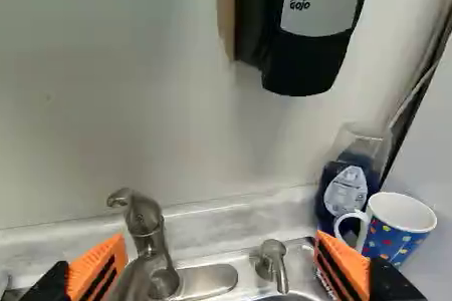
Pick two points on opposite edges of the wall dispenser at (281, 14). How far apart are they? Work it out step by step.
Physical size ≈ 13.1 cm
Edge pixels: (236, 14), (359, 14)
Apparent size = 359 − 236 = 123 px
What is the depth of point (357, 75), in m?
0.380
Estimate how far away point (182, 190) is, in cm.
43.7
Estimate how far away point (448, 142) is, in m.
0.329
